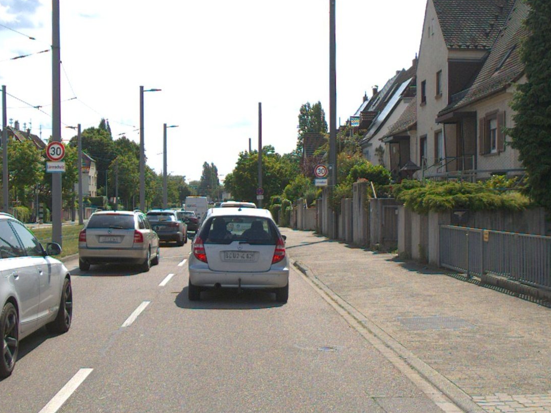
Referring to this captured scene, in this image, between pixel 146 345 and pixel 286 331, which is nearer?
pixel 146 345

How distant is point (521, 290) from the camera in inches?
572

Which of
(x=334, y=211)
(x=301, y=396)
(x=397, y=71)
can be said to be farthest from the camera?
(x=397, y=71)

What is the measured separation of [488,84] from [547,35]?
11.7 m

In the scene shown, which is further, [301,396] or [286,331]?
[286,331]

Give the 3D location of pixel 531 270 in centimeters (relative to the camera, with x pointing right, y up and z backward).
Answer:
(436, -105, -1413)

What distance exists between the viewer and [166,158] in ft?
245

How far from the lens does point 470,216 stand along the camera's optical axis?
20.2 m

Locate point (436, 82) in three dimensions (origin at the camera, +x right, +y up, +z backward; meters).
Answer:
(7.48, 5.51, -38.30)

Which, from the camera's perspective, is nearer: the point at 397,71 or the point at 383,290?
the point at 383,290

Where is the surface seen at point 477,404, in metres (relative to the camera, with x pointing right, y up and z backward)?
(1.62, -1.52, -6.62)

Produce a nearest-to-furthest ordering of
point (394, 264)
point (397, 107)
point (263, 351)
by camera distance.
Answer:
point (263, 351), point (394, 264), point (397, 107)

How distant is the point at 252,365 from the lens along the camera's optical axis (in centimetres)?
816

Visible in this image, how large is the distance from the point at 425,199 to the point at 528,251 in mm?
6369

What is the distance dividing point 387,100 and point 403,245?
40.7 metres

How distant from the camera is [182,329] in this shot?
1055 centimetres

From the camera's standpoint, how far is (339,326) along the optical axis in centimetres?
1110

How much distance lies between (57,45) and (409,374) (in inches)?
809

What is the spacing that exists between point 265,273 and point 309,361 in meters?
5.02

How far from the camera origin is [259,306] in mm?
13395

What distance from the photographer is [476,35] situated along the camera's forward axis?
120ft

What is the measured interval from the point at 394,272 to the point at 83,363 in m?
12.3

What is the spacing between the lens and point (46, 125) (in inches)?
1000
